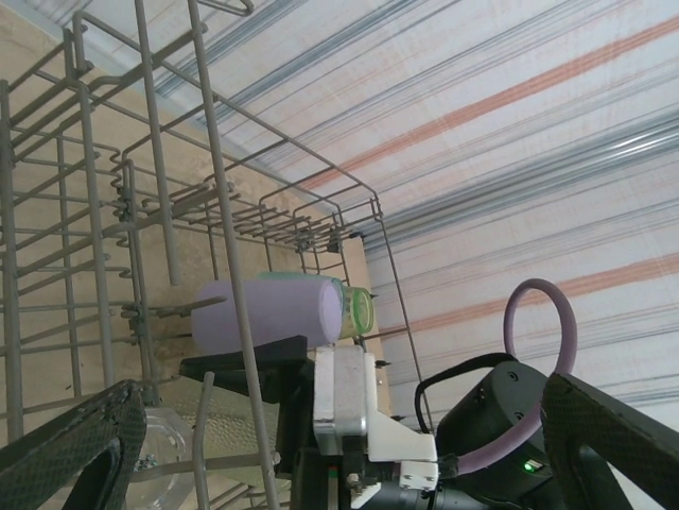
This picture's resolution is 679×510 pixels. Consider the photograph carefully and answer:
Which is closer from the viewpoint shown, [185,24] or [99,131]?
[99,131]

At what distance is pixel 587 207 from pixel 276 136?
0.66 m

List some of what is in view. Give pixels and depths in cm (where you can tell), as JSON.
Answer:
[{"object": "rack wires", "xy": [212, 158]}, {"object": "lavender cup", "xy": [264, 313], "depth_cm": 38.9}]

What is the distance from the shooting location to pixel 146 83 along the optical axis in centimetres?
21.5

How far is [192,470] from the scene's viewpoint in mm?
182

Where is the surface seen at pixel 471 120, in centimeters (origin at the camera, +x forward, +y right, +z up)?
(73.0, 24.2, 23.3)

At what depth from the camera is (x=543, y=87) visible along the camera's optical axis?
67.5cm

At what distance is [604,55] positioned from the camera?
62.7 centimetres

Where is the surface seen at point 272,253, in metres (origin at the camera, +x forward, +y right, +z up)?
(0.656, -0.100, -0.002)

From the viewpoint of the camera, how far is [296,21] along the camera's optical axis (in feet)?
1.64

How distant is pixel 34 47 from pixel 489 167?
79.1 centimetres

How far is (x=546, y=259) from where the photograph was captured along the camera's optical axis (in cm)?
88.1

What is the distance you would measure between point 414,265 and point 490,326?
0.23 metres

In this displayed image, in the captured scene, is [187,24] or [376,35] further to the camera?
[376,35]

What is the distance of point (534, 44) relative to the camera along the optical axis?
0.59 meters

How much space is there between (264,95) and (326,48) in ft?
0.38

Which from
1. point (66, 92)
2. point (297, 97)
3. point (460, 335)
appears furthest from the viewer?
point (460, 335)

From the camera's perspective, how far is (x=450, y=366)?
3.023ft
